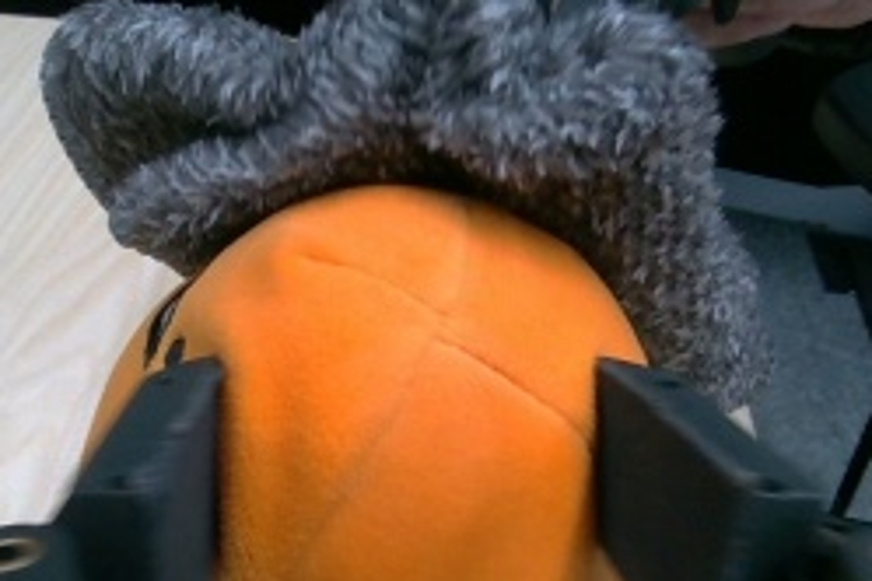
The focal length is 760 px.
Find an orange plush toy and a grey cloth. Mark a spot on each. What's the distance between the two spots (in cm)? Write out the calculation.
Orange plush toy: at (407, 176), depth ≈ 10.5 cm
Grey cloth: at (222, 117), depth ≈ 12.4 cm
Difference in the image plane ≈ 3.2 cm
Depth difference = 12.4 - 10.5 = 1.9 cm
Total distance = sqrt(difference in the image plane^2 + depth difference^2) = sqrt(3.2^2 + 1.9^2) = 3.7 cm
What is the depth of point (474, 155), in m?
0.109
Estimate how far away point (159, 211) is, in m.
0.130
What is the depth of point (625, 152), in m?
0.104
